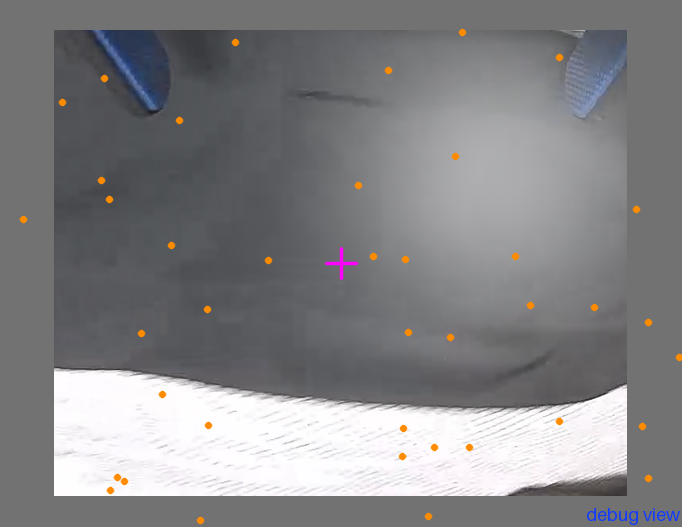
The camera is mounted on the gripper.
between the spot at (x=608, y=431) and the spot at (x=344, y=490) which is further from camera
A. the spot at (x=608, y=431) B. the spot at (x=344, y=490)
B.
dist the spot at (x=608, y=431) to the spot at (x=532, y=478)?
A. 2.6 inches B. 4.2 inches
B.
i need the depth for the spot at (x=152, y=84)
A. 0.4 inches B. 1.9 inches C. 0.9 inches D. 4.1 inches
D.
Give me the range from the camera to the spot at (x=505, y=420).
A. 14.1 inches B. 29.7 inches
A.
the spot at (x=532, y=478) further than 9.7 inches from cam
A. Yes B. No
A.
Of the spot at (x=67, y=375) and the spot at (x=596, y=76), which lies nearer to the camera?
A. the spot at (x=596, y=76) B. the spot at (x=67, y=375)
A.
